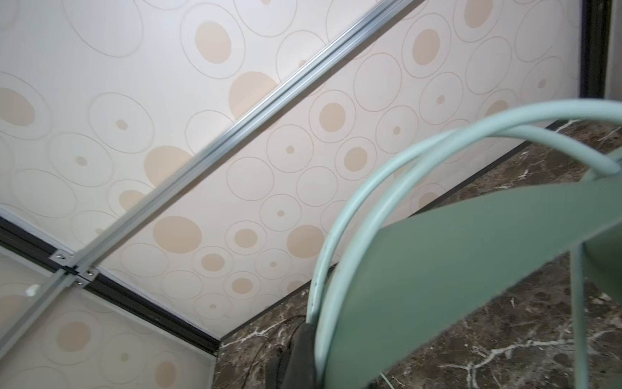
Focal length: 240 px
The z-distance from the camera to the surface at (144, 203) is 505 millimetres.
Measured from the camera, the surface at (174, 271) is 637 millimetres away.
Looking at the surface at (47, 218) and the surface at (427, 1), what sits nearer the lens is the surface at (427, 1).
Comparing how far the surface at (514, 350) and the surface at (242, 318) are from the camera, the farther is the surface at (242, 318).
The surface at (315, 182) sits 581 millimetres from the camera.
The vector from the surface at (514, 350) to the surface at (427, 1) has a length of 564 millimetres.
